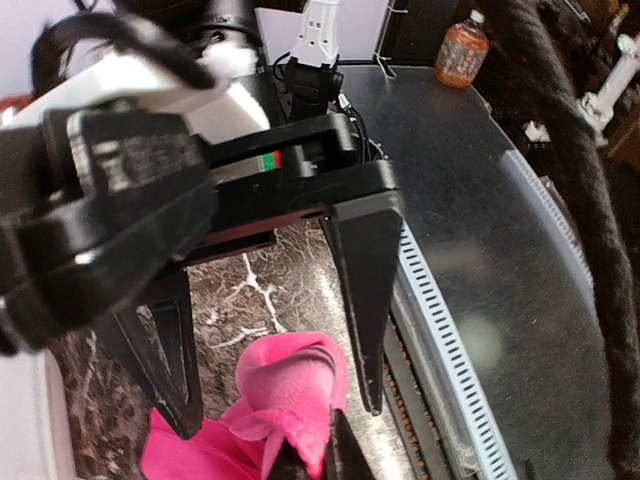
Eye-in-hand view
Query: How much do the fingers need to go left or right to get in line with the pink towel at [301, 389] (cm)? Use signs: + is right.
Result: -0.5
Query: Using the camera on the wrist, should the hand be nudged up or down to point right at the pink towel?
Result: up
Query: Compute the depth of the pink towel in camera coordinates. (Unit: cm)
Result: 9.2
